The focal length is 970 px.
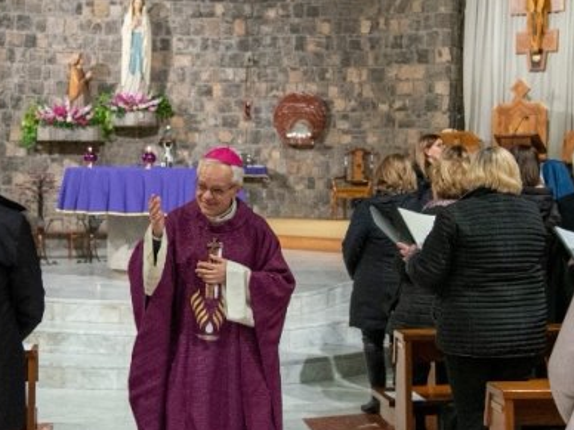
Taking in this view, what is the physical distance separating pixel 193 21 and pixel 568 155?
6213mm

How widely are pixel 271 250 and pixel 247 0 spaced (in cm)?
1239

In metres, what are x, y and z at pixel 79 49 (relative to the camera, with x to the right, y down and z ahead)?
(-3.27, -2.61, 15.12)

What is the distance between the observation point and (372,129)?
604 inches

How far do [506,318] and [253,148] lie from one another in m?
11.9

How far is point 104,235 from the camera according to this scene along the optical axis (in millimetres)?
14196

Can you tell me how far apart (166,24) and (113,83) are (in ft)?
4.19

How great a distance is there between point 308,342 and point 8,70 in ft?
29.5

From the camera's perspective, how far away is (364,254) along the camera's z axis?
19.2ft

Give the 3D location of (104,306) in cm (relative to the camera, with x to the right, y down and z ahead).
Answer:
(-143, 72, 756)

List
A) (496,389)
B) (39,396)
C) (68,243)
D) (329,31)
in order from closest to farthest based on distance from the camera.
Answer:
(496,389)
(39,396)
(68,243)
(329,31)

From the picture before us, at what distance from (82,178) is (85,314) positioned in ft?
6.65

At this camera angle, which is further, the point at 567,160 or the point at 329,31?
the point at 329,31

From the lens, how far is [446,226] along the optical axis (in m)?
3.75

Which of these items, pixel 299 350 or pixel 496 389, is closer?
pixel 496 389

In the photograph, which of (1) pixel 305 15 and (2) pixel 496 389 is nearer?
(2) pixel 496 389

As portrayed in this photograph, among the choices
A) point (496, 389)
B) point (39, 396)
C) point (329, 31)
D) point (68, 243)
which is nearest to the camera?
point (496, 389)

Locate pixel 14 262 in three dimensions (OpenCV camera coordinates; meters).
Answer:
(-0.95, 0.17, 3.34)

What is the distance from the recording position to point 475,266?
378 cm

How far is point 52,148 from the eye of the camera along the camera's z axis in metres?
14.8

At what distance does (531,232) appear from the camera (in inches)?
150

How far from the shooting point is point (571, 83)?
1374 centimetres

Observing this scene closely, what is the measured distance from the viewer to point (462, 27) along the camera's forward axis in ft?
49.0
